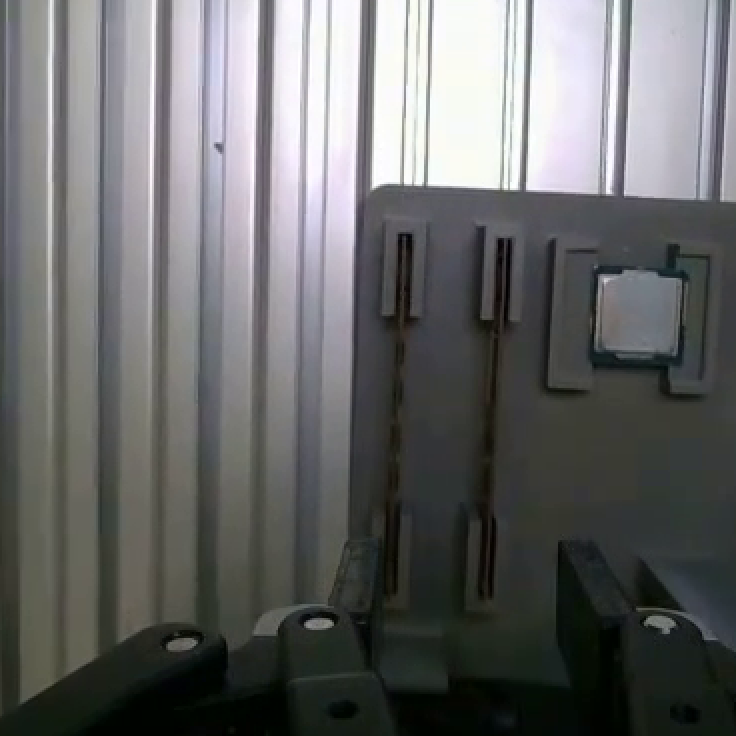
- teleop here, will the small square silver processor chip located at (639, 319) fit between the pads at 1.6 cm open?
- No.
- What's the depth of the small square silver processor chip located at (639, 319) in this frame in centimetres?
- As far as I can tell, the small square silver processor chip located at (639, 319) is 29.8 cm from the camera.
